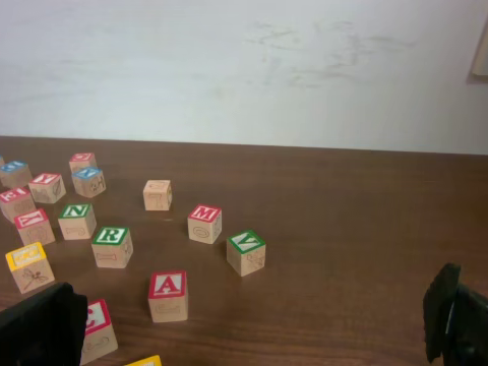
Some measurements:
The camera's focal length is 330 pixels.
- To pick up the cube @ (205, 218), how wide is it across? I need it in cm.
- 3.7 centimetres
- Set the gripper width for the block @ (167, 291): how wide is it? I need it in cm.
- 3.2 centimetres
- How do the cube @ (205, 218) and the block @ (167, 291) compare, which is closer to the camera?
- The block
